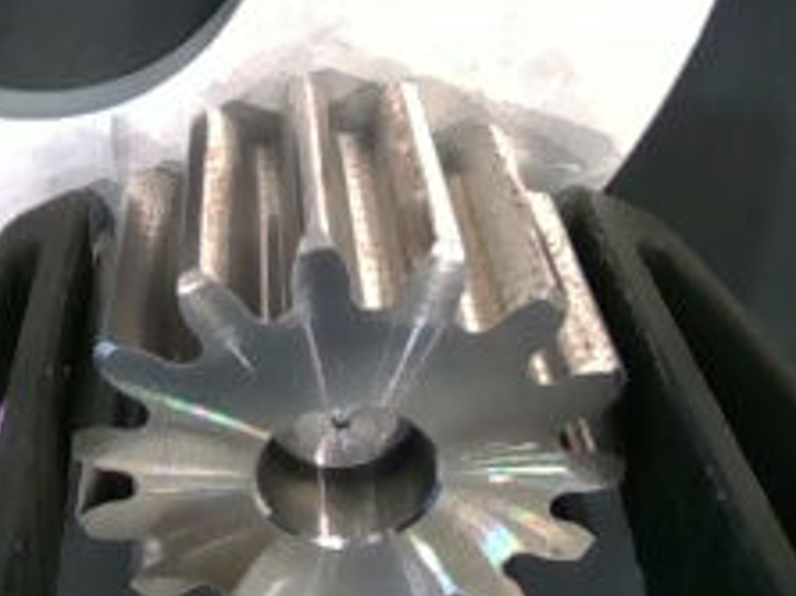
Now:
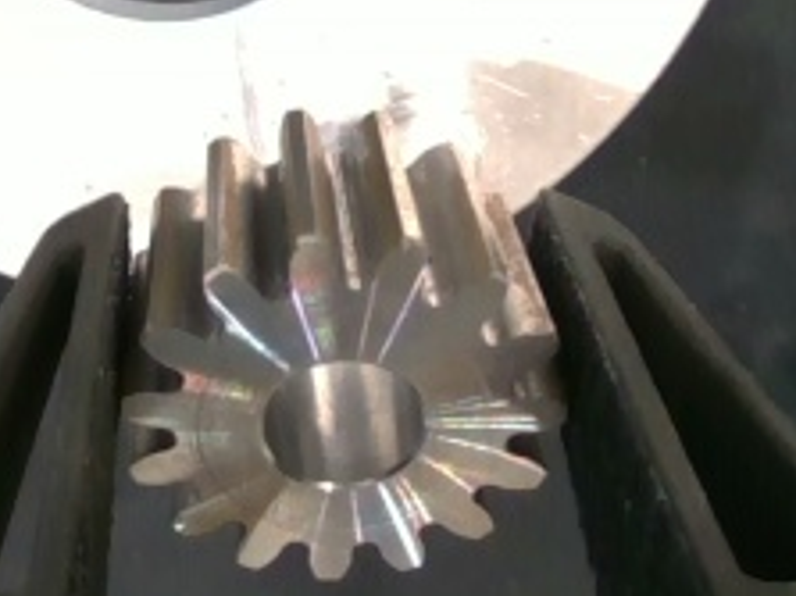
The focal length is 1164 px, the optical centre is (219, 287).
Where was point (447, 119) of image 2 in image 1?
hidden
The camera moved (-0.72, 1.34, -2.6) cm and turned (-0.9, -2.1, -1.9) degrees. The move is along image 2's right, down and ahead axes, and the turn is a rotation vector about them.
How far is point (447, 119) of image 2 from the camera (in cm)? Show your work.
In image 1: hidden, so can't triangulate
Estimated depth ≈ 15.0 cm
